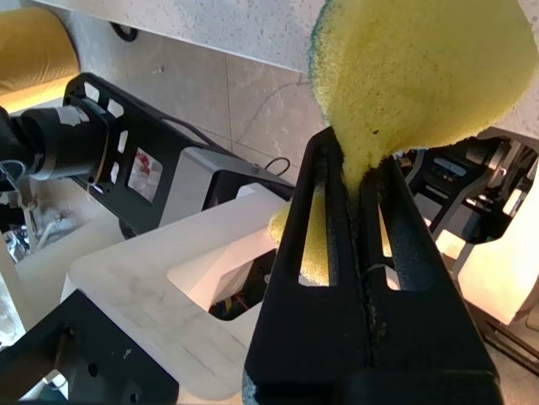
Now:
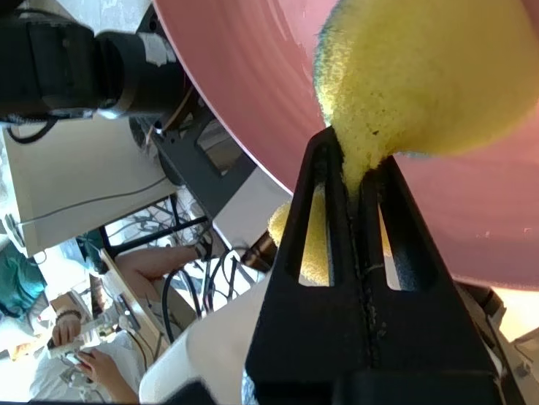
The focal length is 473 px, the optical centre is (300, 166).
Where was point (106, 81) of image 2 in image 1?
[30, 143]
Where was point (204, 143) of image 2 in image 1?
[136, 187]
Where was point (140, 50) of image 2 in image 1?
[54, 117]
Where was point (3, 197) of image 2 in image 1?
[11, 326]
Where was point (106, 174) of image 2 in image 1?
hidden
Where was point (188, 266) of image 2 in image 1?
hidden
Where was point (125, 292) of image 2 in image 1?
hidden
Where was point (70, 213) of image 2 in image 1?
hidden
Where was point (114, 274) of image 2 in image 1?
hidden
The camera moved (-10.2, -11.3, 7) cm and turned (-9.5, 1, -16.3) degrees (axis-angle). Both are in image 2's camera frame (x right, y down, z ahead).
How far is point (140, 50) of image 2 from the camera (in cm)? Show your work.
In image 1: (54, 117)
Lens distortion: small
With the camera's turn undone = (54, 117) rotated by (9.5, -1, 16.3) degrees = (69, -37)
Disparity in y = -37 - 50 = -87 px
Pixels from centre = -37 - 166 = -203 px
Depth = (focal length × move down - pixels from centre × move ahead) / disparity = (473 × (-11.3) - (-203) × 7) / (-87) = (-5344.9 - (-1421)) / (-87) = -3923.9 / (-87) = 45.1 cm
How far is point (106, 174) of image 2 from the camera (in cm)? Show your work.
In image 1: hidden, so can't triangulate
Estimated depth ≈ 167.9 cm
